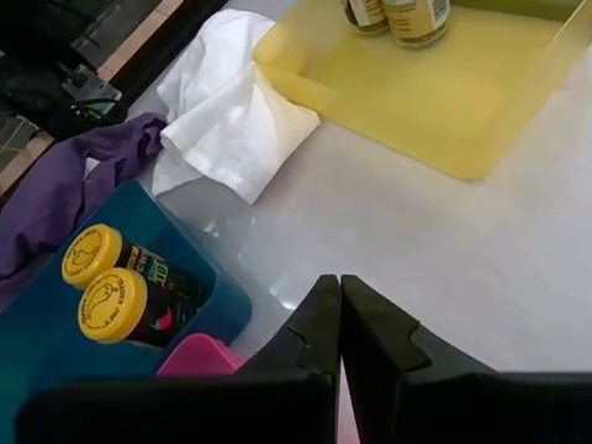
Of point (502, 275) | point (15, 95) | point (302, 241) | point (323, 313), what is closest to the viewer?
point (323, 313)

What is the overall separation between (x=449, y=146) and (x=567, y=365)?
157mm

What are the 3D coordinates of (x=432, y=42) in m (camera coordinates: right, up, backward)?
(0.136, 0.178, -0.396)

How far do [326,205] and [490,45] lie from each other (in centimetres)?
21.1

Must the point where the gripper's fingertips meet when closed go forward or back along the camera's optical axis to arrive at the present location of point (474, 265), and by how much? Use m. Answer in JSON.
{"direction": "forward", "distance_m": 0.174}

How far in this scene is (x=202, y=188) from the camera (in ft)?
1.475

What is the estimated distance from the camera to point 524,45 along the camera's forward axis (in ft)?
1.139

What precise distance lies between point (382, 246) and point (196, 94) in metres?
0.262

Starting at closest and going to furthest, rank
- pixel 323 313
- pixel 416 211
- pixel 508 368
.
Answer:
pixel 323 313 < pixel 508 368 < pixel 416 211

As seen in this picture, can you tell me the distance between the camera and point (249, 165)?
0.371m

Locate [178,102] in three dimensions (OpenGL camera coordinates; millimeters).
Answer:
(-147, 148, -505)

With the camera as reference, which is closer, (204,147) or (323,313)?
(323,313)

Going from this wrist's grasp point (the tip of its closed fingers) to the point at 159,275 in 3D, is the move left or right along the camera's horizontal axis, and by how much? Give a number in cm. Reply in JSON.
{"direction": "left", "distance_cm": 12.4}

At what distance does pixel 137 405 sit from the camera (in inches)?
1.41

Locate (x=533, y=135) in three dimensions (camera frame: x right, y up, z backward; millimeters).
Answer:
(185, 68, -308)

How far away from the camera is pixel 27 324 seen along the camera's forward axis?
408mm

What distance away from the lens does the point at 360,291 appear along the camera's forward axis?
0.092 metres

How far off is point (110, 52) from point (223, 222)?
517 mm

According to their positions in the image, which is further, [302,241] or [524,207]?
[302,241]

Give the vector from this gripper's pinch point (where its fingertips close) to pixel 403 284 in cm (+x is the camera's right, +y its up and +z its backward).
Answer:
(6.8, -2.8, -19.1)

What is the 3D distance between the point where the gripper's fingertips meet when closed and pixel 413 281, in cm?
20.4

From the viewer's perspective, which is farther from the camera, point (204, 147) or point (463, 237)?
point (204, 147)

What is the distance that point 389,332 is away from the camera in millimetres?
72

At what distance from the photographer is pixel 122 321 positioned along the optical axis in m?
0.254

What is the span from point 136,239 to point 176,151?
0.355ft

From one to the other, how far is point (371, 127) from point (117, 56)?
0.553 m

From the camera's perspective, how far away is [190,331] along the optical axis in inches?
11.21
